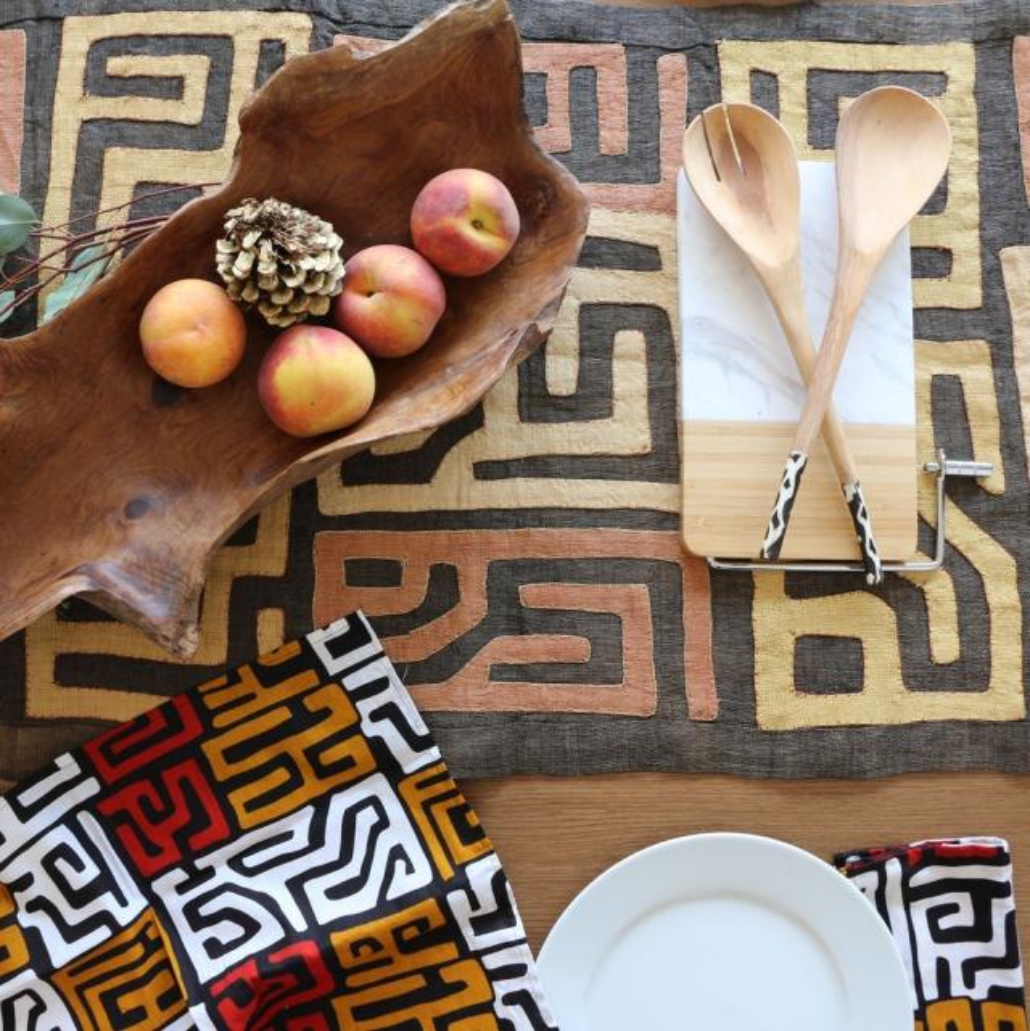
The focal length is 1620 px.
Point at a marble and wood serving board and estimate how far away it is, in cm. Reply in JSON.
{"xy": [771, 393], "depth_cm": 111.2}
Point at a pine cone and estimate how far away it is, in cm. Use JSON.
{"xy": [279, 261], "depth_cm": 98.8}
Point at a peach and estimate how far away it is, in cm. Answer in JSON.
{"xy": [314, 382], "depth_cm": 98.8}
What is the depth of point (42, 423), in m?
0.998
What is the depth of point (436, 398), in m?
0.999
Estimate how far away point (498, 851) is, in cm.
110.8
